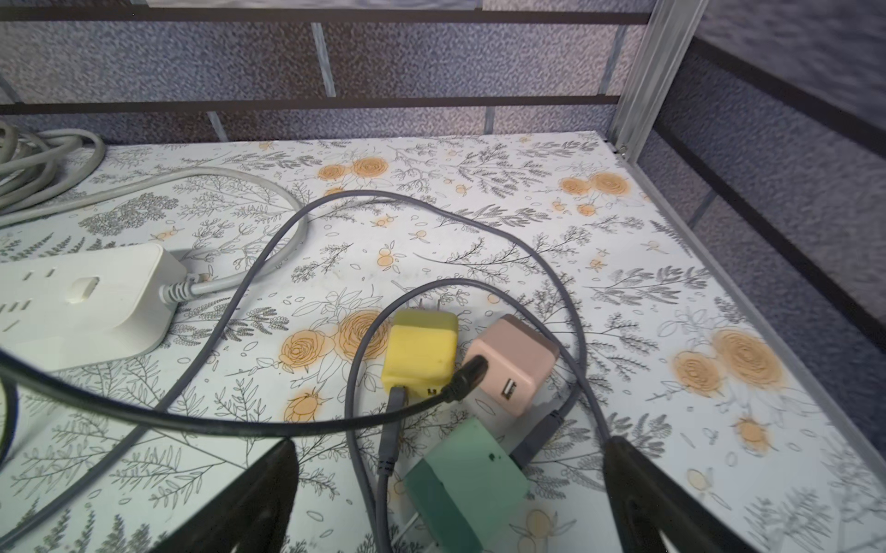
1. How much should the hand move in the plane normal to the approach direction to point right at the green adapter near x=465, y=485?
0.7 centimetres to the right and 5.1 centimetres down.
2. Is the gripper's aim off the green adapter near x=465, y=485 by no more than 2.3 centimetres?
Nope.
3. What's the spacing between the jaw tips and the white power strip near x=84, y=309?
23.7 centimetres.
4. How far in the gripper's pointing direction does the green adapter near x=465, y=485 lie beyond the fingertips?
2.3 centimetres.
